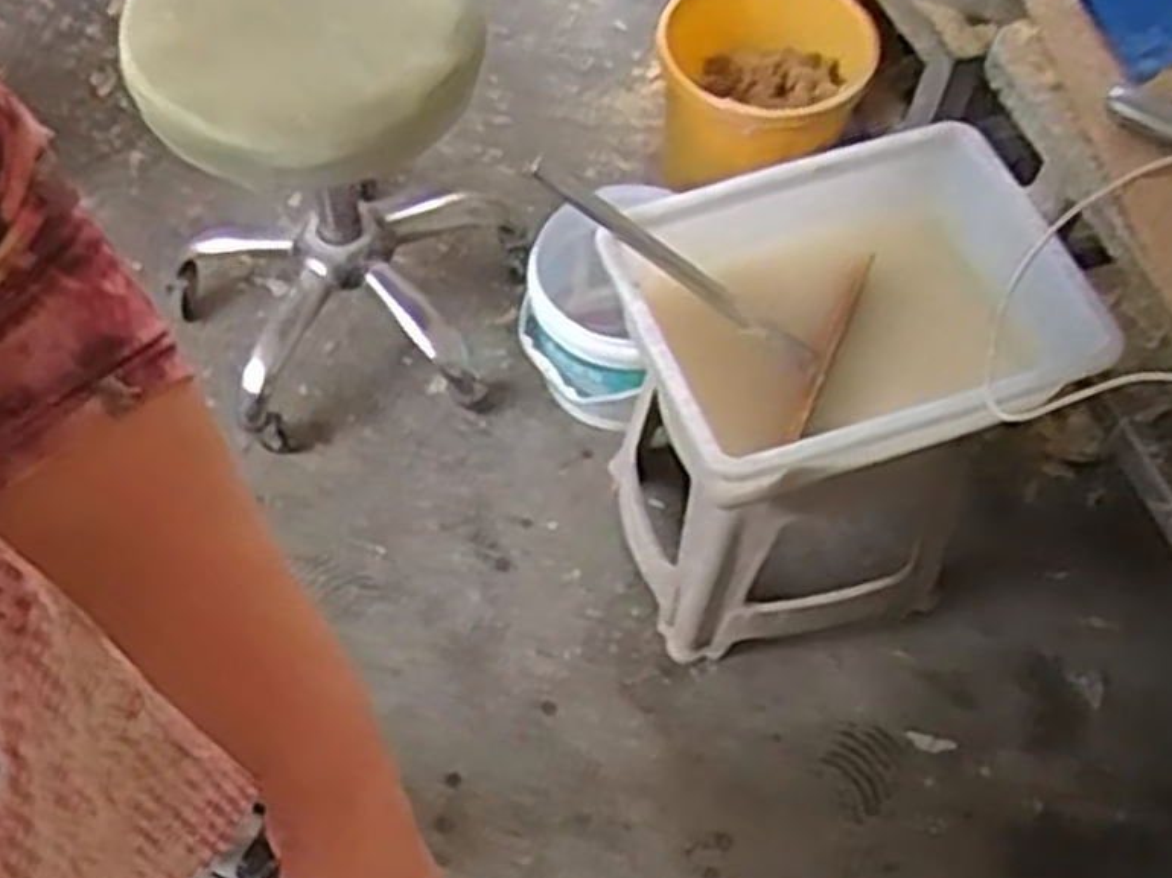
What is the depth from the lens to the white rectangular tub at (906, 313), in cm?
101.6
